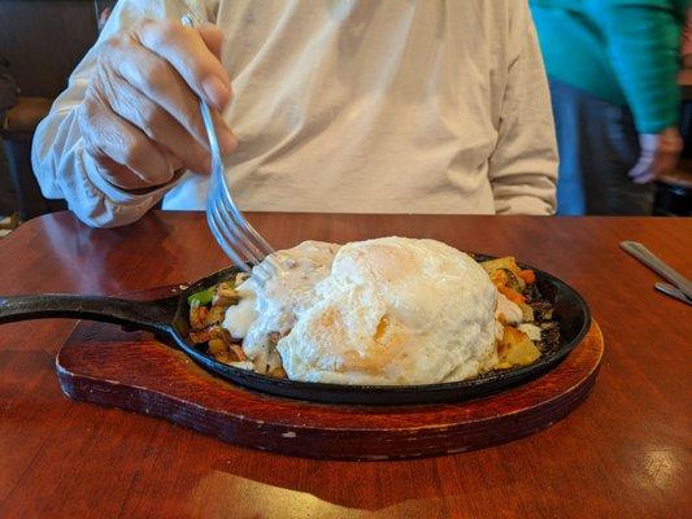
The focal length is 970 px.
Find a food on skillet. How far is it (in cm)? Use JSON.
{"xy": [377, 315], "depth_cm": 55.0}
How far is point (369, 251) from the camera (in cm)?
58.8
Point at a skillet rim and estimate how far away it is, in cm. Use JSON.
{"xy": [379, 392], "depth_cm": 52.4}
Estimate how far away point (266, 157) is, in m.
0.904
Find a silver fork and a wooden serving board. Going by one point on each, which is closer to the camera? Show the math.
Silver fork: at (227, 209), depth ≈ 64.9 cm
Wooden serving board: at (301, 421), depth ≈ 51.9 cm
Compare the depths: 51.9 < 64.9
Closer to the camera: wooden serving board
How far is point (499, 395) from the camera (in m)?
0.543
